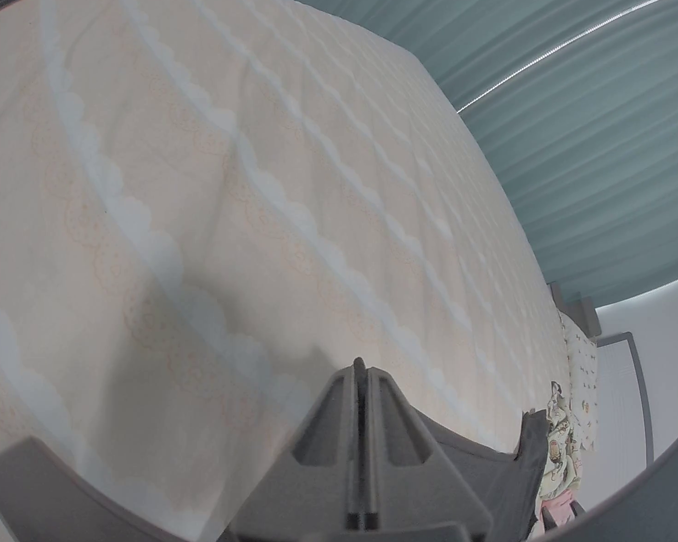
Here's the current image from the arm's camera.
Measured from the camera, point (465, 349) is 22.9 cm away.
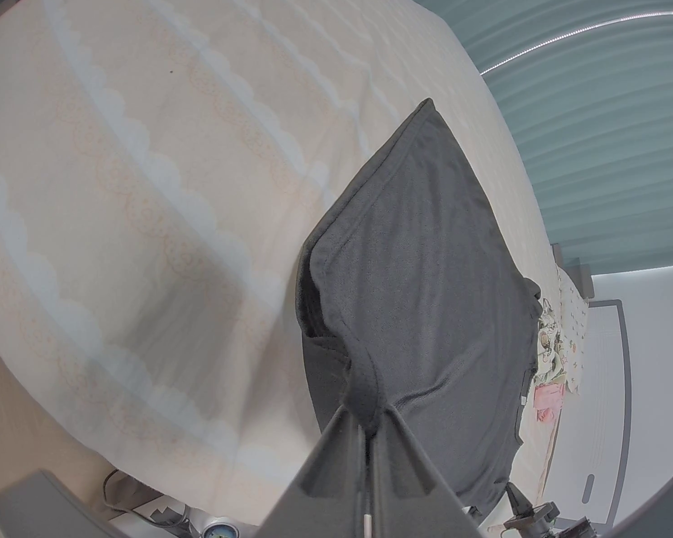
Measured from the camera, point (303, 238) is 14.8 cm away.
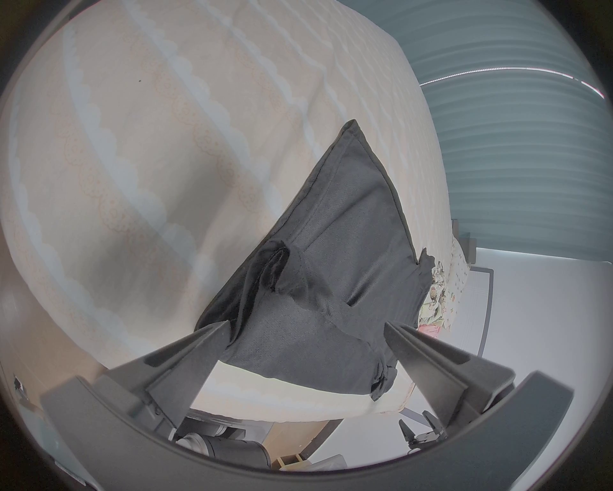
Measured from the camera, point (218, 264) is 11.1 cm away.
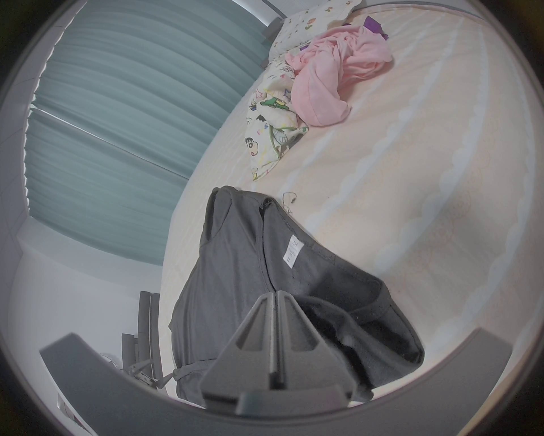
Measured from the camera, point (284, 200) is 20.2 cm away.
